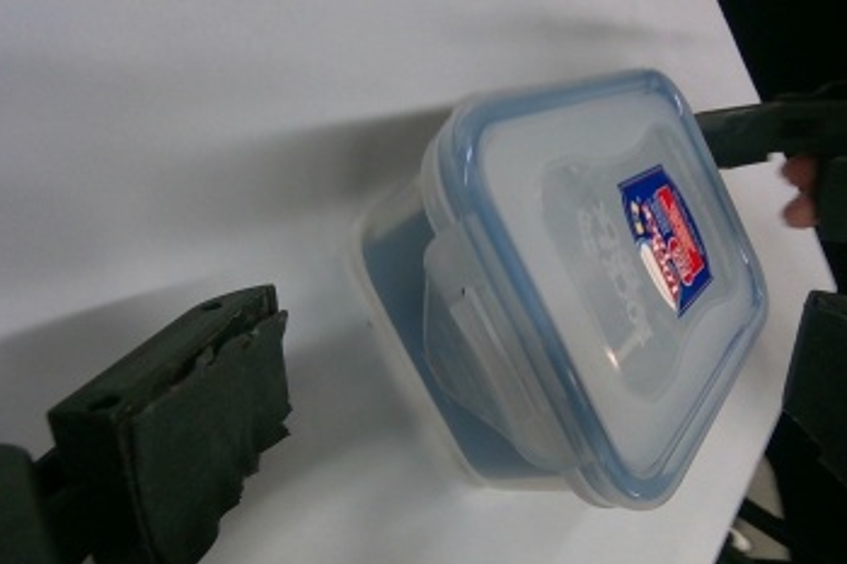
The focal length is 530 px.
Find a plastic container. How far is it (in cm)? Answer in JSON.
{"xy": [594, 308], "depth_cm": 10.9}
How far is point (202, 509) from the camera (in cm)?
7.1
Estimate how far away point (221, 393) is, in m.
0.073
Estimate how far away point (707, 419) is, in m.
0.131
